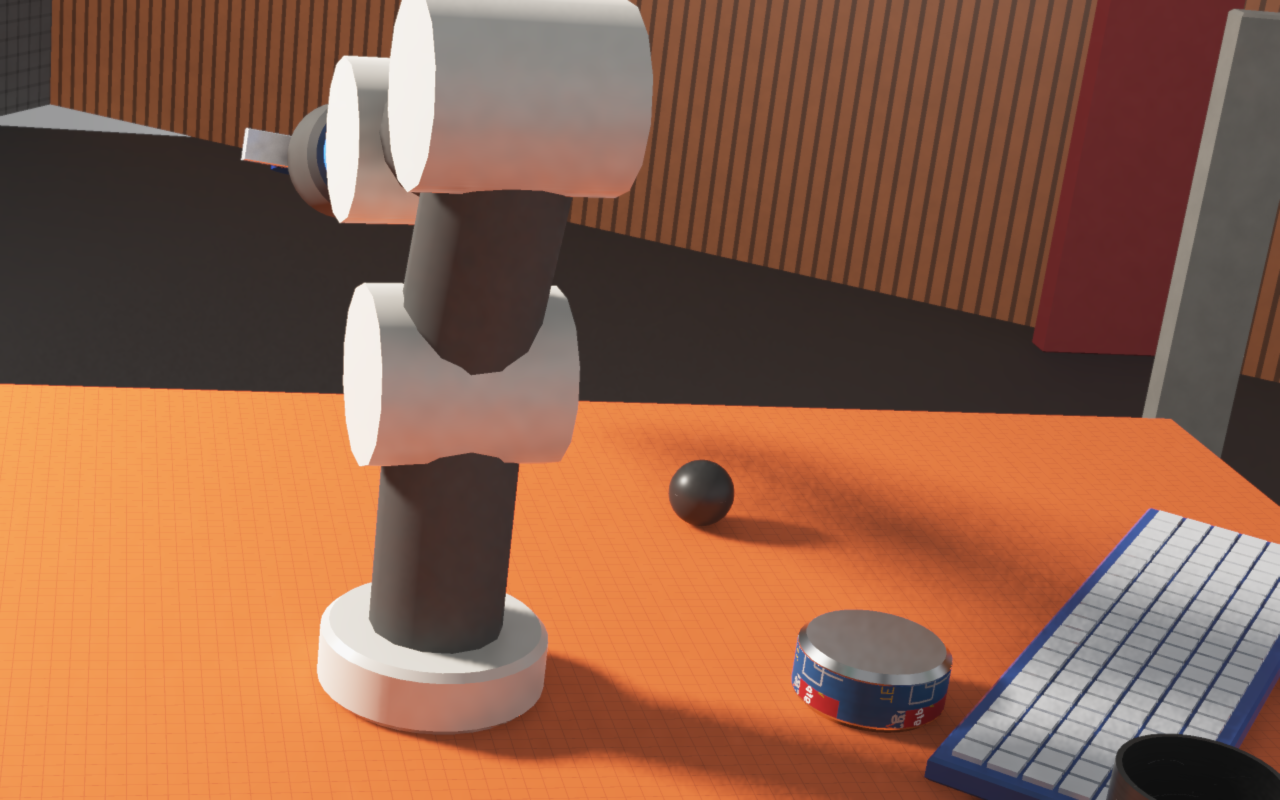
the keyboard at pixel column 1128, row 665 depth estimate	3.9 feet
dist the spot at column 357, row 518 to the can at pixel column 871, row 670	1.2 feet
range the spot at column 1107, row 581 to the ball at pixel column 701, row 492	0.8 feet
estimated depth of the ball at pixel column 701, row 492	4.3 feet
